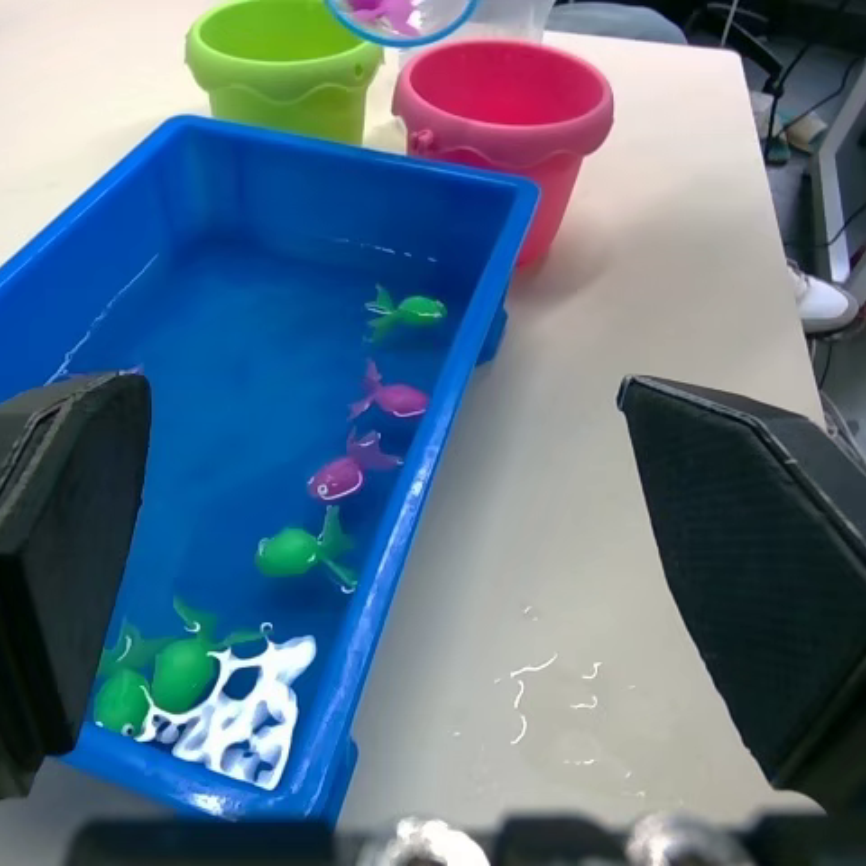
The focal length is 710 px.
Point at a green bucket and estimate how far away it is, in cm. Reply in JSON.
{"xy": [251, 71], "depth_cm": 36.8}
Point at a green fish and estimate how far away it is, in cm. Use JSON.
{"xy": [287, 554], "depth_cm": 25.2}
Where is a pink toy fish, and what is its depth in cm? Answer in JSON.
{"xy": [401, 401], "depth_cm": 31.3}
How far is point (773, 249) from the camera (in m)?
0.43
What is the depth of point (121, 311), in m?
0.35
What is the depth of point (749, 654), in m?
0.07
